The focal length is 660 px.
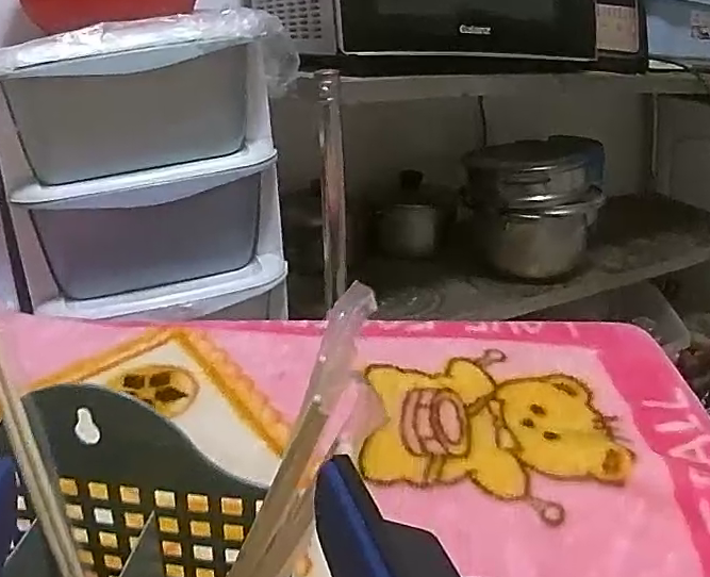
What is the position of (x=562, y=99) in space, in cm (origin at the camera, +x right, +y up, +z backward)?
(51.1, 43.4, -145.4)

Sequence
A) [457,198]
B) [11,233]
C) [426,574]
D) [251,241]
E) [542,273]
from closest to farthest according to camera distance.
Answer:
[426,574]
[11,233]
[251,241]
[542,273]
[457,198]

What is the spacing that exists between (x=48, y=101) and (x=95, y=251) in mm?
203

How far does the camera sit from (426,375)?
557 mm

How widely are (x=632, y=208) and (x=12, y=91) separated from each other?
1393 mm

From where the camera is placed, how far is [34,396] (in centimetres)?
24.0

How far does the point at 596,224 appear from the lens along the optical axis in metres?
1.380

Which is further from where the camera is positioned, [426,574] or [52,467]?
[52,467]

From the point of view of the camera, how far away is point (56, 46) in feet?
2.083

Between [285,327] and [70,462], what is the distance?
391 millimetres

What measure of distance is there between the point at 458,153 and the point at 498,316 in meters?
0.459

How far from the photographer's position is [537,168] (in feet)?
3.292

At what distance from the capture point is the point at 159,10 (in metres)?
0.735

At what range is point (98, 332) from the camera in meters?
0.621

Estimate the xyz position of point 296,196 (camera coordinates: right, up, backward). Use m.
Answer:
(-0.103, 0.166, -1.176)

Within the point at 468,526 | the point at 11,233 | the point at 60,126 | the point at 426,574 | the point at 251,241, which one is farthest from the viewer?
the point at 251,241

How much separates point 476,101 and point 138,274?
84.5 cm

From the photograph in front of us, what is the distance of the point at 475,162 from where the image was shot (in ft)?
3.561

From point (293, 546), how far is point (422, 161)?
1175mm

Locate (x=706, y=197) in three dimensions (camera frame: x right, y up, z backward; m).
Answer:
(0.937, 0.231, -1.519)

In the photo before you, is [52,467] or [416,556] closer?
[416,556]

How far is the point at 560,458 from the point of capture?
0.447 m
